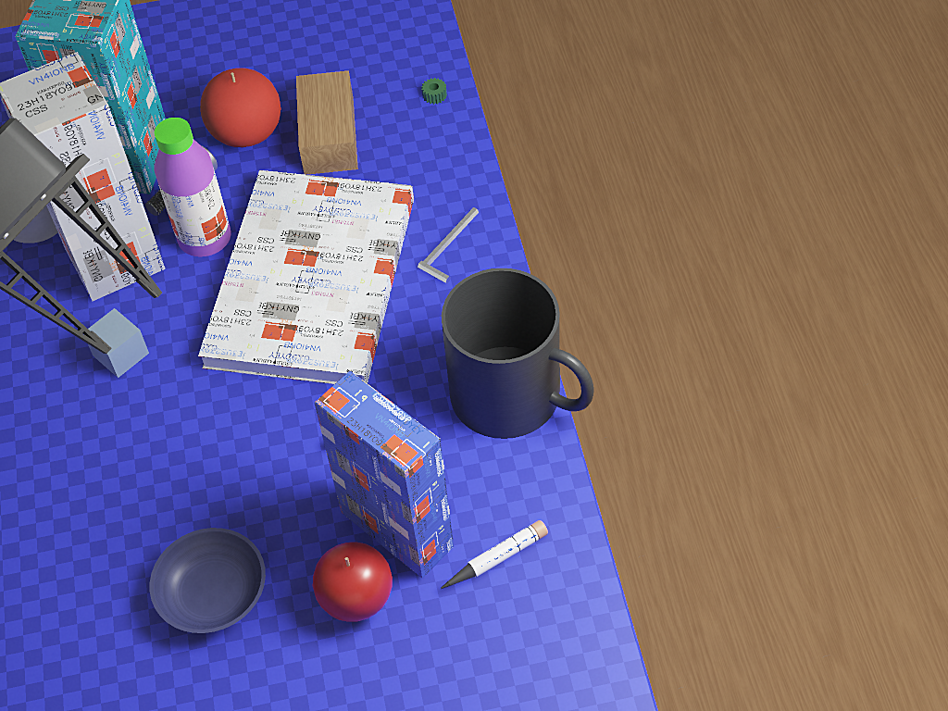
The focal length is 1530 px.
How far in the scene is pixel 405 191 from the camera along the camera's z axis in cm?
138.4

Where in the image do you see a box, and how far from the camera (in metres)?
(91,130), 1.209 metres

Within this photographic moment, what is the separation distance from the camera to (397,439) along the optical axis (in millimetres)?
1066

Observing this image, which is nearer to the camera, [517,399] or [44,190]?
[44,190]

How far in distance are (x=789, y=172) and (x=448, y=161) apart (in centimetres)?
111.8

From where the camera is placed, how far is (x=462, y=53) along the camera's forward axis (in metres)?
1.508

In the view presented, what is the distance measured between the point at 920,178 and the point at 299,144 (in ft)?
4.316

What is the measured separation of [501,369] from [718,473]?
100.3cm

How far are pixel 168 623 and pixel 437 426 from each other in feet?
0.884

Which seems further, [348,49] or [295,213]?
[348,49]

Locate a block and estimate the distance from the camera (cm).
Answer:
(120, 342), 128.4 cm

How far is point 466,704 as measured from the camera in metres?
1.125

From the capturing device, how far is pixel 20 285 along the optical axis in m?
1.368

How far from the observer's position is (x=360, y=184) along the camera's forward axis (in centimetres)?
139.1

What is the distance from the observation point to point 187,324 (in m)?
1.334

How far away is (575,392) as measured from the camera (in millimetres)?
2197

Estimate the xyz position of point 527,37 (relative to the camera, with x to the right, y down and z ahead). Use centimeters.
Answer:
(9.1, -54.2, 261.1)

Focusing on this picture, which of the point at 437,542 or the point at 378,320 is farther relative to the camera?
the point at 378,320

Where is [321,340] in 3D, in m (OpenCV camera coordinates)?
(-0.129, -0.013, 1.294)
